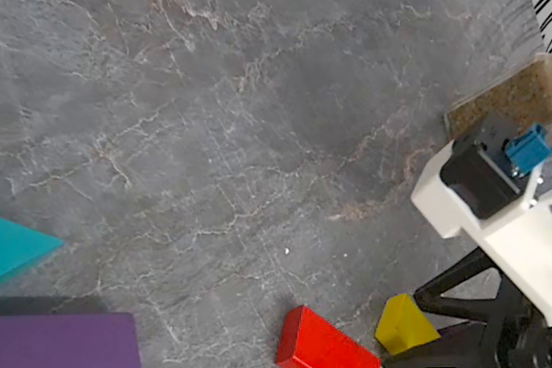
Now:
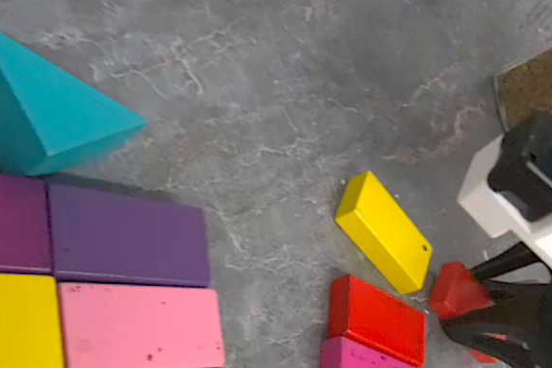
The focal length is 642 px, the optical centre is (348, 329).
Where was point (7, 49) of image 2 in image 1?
out of view
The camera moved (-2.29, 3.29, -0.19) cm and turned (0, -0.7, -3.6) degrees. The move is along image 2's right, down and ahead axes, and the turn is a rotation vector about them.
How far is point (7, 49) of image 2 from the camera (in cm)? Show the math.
Match in image 1: out of view, so can't triangulate
Depth ~ 18.8 cm
